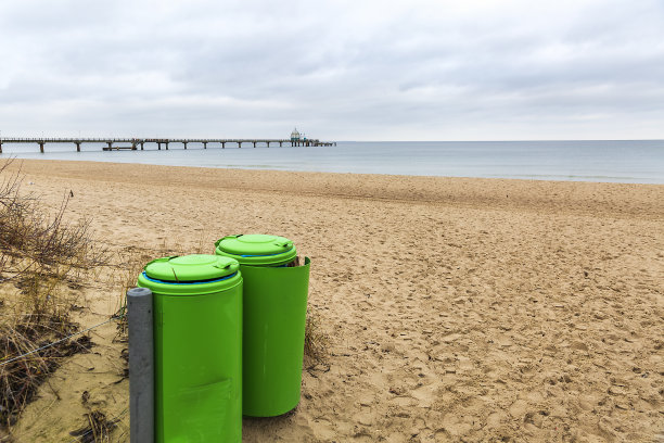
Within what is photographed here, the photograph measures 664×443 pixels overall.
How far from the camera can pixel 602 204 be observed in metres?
13.3

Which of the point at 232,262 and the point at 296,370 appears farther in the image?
the point at 296,370

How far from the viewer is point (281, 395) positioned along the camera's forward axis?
8.28 ft

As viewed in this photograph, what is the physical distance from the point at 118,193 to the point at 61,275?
999cm

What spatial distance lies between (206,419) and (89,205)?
9095mm

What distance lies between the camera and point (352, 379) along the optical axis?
129 inches

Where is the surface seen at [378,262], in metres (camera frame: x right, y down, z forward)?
(0.74, 0.65, 6.41)

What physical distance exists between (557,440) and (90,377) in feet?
9.79

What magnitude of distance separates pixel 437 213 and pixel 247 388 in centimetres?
927

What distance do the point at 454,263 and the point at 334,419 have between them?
4181 millimetres

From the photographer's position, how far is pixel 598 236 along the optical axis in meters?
8.33

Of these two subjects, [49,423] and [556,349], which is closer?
[49,423]

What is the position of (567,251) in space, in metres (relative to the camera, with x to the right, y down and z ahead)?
(4.21, 0.53, 7.16)

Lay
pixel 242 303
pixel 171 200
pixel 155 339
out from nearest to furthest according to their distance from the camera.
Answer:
pixel 155 339, pixel 242 303, pixel 171 200

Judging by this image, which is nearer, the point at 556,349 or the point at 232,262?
the point at 232,262

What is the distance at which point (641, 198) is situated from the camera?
1477 cm

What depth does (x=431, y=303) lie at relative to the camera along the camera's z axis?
4.85m

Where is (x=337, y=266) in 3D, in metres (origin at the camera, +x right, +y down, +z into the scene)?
(0.09, 0.68, 6.10)

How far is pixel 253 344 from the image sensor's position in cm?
236

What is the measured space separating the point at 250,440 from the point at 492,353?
2.37 m

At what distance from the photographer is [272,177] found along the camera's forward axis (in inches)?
854

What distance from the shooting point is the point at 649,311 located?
183 inches

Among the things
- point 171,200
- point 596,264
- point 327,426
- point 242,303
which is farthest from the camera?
point 171,200
